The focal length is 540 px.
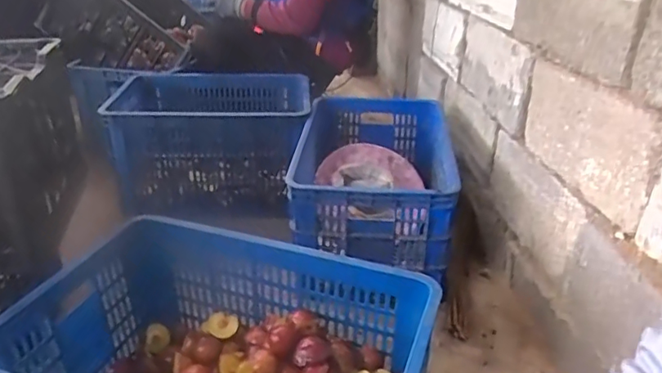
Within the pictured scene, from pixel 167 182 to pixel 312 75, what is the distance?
0.760 metres

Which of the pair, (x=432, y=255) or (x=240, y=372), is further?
(x=432, y=255)

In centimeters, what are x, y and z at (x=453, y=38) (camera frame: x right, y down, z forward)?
(34.8, -42.0, 152.7)

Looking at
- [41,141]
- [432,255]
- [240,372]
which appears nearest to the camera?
[240,372]

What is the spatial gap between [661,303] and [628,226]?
0.126 metres

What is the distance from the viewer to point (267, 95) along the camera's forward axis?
1728 mm

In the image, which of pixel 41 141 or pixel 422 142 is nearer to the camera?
pixel 41 141

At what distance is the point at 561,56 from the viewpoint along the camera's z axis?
3.033ft

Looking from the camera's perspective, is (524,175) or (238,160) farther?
(238,160)

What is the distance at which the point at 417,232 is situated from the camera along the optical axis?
108.8 cm

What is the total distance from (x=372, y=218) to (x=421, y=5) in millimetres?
1098

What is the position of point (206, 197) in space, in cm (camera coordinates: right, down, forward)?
(-34.9, 3.1, 149.9)

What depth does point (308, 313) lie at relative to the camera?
0.878 m

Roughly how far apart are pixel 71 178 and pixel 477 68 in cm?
96.7

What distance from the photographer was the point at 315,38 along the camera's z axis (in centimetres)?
179.4

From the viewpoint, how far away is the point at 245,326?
37.08 inches

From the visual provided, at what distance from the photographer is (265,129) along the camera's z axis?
55.14 inches

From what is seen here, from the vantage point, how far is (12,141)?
0.793 m

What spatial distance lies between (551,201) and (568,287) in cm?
16.5

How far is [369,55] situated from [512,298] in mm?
1195

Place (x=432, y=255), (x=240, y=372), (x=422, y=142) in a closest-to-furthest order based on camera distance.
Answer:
(x=240, y=372), (x=432, y=255), (x=422, y=142)

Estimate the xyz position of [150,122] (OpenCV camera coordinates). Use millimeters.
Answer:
(-463, -165, 1376)

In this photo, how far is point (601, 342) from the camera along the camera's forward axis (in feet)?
2.769
